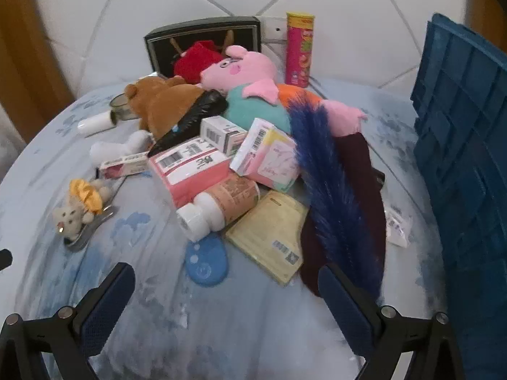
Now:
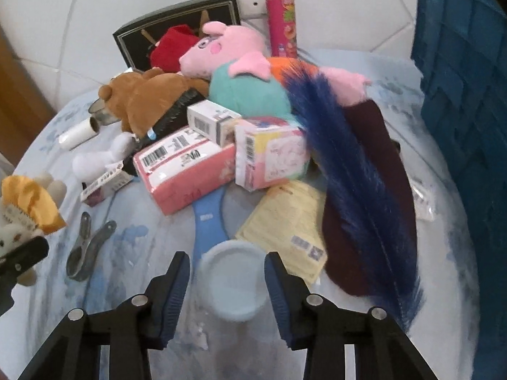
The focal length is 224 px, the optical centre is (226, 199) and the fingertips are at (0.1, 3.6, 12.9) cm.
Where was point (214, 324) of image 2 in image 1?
[196, 305]
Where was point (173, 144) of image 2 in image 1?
[187, 151]
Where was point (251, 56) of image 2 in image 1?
[264, 82]
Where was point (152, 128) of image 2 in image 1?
[169, 131]
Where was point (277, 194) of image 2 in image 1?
[268, 203]
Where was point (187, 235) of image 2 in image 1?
[185, 227]
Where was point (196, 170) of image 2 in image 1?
[203, 174]
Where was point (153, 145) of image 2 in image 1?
[169, 149]
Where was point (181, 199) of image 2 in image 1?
[187, 197]
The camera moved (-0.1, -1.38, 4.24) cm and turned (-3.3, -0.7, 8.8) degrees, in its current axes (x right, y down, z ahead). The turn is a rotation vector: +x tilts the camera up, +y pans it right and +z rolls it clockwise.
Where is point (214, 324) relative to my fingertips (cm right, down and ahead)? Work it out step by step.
Same point in image 1: (196, 305)
Lens distortion: too large to triangulate
Estimated depth: about 20.7 cm
Right of the camera: about -1.3 cm
Down from the camera: about 13.1 cm
From the fingertips = (right, down, depth) - fingertips = (-1.3, 13.1, 20.7) - (0.1, 3.6, 12.9) = (-1.4, 9.5, 7.8) cm
Between the fingers? no
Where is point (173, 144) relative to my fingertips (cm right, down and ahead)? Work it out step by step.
Same point in image 1: (187, 151)
Lens distortion: small
Without the rotation = (187, 151) rotated by (3.3, 0.7, -8.8) degrees = (181, 144)
Parallax in x = 181 - 173 = 8 px, too small to triangulate
Estimated depth: about 25.3 cm
Right of the camera: about -6.3 cm
Down from the camera: about -6.4 cm
From the fingertips = (right, down, depth) - fingertips = (-6.3, -6.4, 25.3) - (0.1, 3.6, 12.9) = (-6.4, -10.0, 12.4) cm
Between the fingers? no
